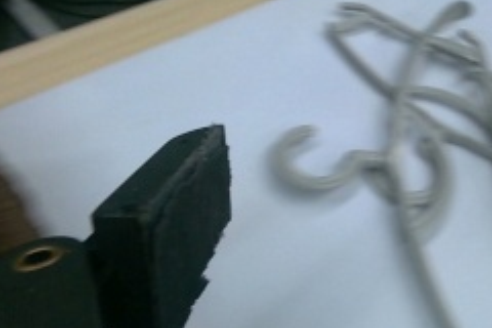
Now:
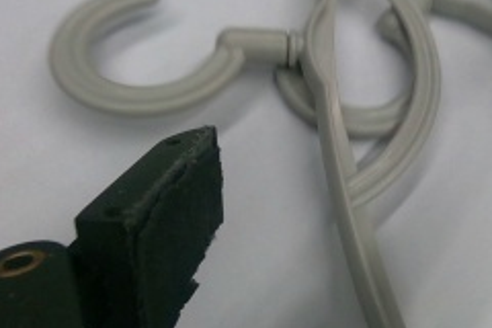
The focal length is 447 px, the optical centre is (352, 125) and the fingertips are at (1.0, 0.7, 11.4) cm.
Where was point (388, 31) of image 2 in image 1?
[424, 152]
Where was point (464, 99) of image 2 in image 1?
[465, 189]
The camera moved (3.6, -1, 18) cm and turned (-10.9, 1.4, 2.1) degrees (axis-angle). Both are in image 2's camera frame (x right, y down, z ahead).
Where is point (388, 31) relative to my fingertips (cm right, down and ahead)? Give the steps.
In image 1: (424, 152)
Lens distortion: small
Corrected for the turn = (424, 152) rotated by (10.9, -1.4, -2.1) degrees = (413, 64)
Parallax in y = 64 - 31 = 33 px
Pixels from centre = 64 - 125 = -61 px
Depth = (focal length * move down - pixels from centre * move ahead) / parallax = (447 * (-1) - (-61) * 18) / 33 = (-447 - (-1098)) / 33 = 651 / 33 = 19.7 cm
Right of the camera = (x - centre x) * depth / focal length = (388 - 352) * 19.7 / 447 = 1.6 cm
Down from the camera = (y - centre y) * depth / focal length = (31 - 125) * 19.7 / 447 = -4.1 cm
From the fingertips = (right, down, depth) - fingertips = (1.6, -4.1, 19.7) - (1.0, 0.7, 11.4) = (0.6, -4.8, 8.3) cm
Between the fingers? no
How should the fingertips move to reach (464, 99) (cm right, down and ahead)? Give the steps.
In image 1: (465, 189)
Lens distortion: small
Corrected for the turn = (465, 189) rotated by (10.9, -1.4, -2.1) degrees = (453, 99)
Parallax in x = 453 - 464 = -11 px
Pixels from centre = 453 - 352 = 101 px
Depth = (focal length * move right - pixels from centre * move ahead) / parallax = (447 * 3.6 - 101 * 18) / (-11) = (1609.2 - 1818) / (-11) = -208.8 / (-11) = 19.0 cm
Right of the camera = (x - centre x) * depth / focal length = (464 - 352) * 19.0 / 447 = 4.8 cm
Down from the camera = (y - centre y) * depth / focal length = (99 - 125) * 19.0 / 447 = -1.1 cm
From the fingertips = (right, down, depth) - fingertips = (4.8, -1.1, 19.0) - (1.0, 0.7, 11.4) = (3.8, -1.8, 7.6) cm
Between the fingers? no
